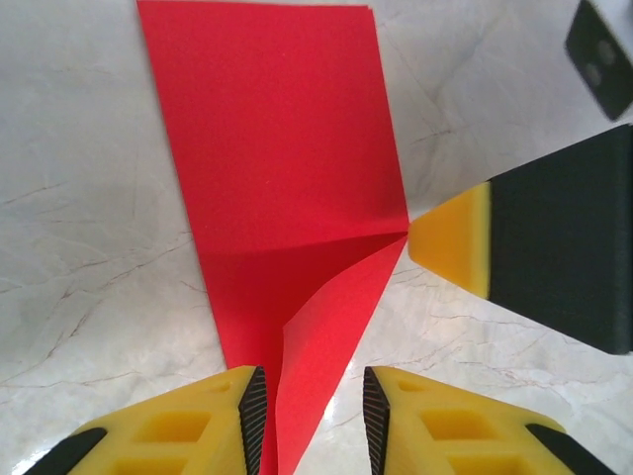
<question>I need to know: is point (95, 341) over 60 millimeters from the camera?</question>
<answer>Yes.</answer>
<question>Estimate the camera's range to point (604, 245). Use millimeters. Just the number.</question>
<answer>99</answer>
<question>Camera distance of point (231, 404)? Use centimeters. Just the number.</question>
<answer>7.0</answer>
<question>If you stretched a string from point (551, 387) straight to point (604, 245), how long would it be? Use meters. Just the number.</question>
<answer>0.180</answer>
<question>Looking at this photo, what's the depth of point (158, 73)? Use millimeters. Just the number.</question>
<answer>127</answer>
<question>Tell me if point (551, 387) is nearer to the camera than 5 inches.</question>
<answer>No.</answer>
